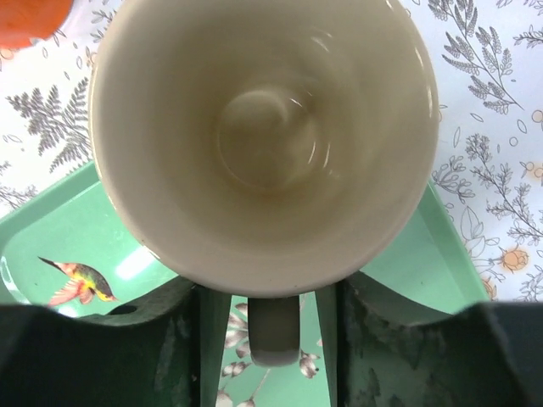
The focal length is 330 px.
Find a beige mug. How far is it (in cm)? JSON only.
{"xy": [265, 129], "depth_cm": 14.6}
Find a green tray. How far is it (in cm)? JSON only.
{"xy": [70, 226], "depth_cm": 23.1}
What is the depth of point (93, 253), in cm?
23.6
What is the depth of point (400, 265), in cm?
24.5
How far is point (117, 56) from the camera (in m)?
0.084
